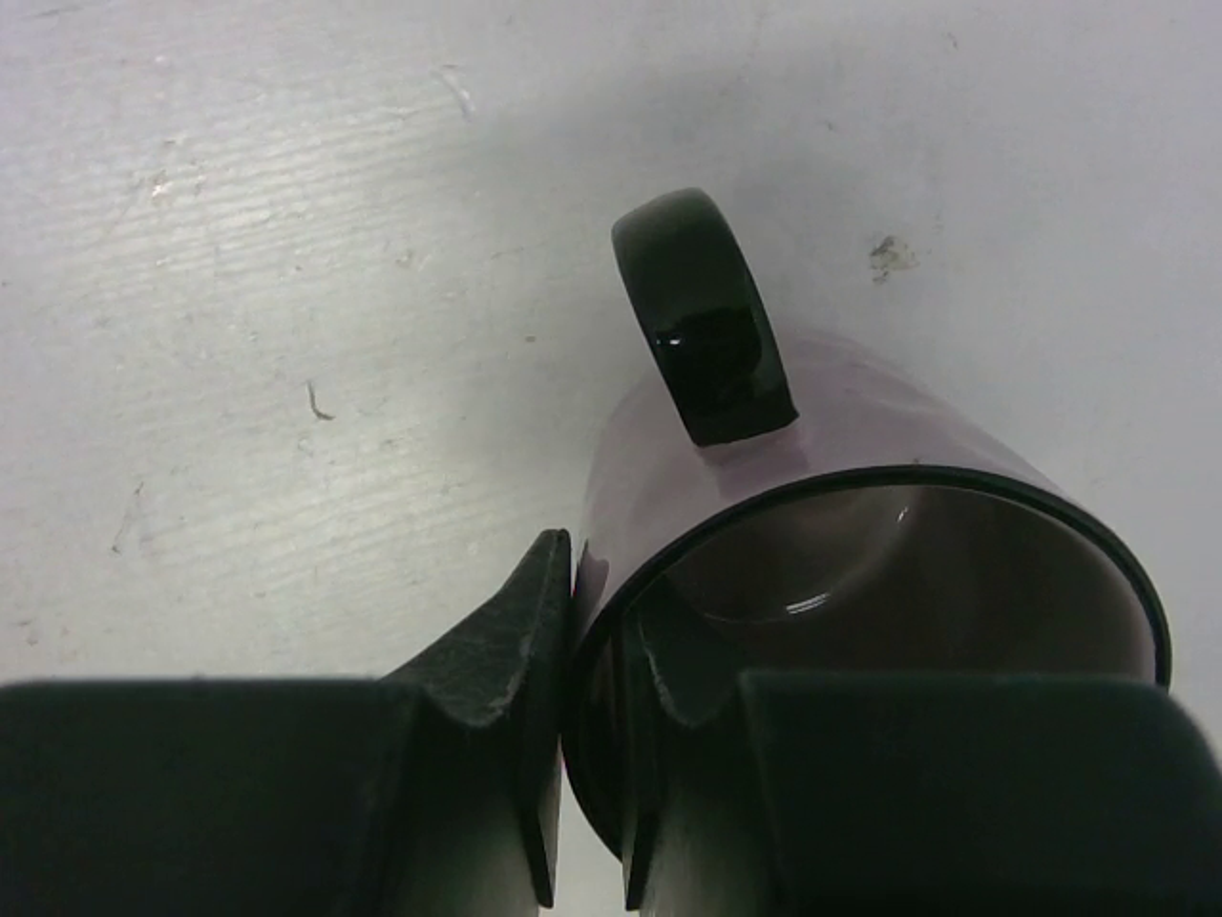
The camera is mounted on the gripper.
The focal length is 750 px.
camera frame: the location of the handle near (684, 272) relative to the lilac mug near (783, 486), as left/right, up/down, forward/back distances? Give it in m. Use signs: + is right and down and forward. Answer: (-0.012, -0.029, +0.005)
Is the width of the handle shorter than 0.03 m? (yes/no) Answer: Yes.
